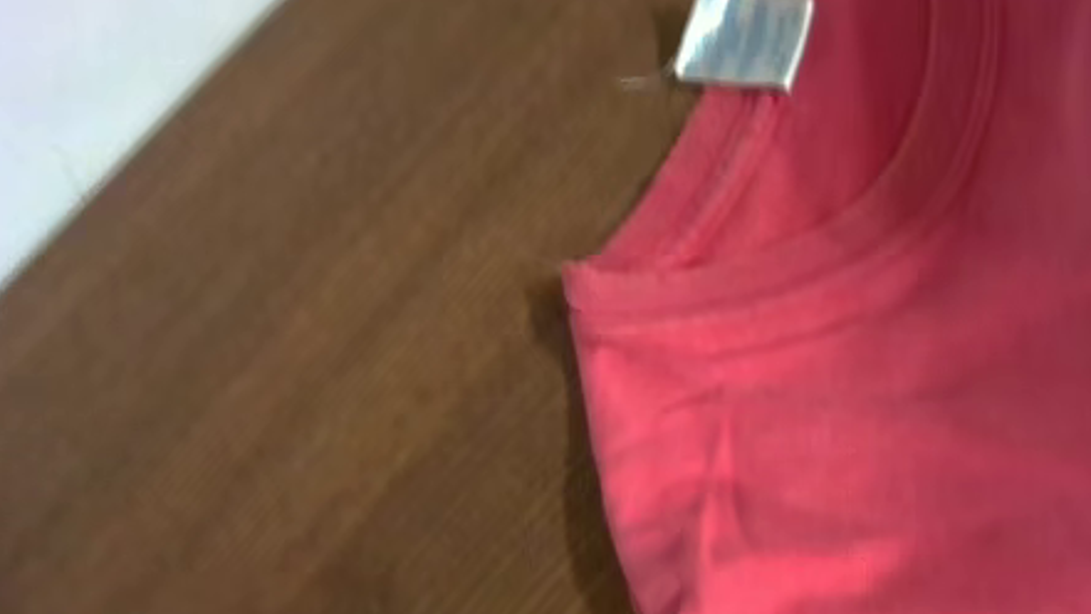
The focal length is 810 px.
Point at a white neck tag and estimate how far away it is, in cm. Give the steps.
Position in the image: (740, 50)
Edges: (690, 24), (803, 50)
Span in the image = √((803 - 690)² + (50 - 24)²) = 116 px
Real span ≈ 3.6 cm
Distance = focal length × real span / span in the image = 810 × 3.6 / 116 = 25.1 cm
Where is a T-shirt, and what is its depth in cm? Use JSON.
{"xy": [983, 295], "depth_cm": 22.1}
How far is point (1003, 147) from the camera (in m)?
0.233
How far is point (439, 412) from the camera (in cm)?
23.3
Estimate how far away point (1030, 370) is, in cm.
21.4
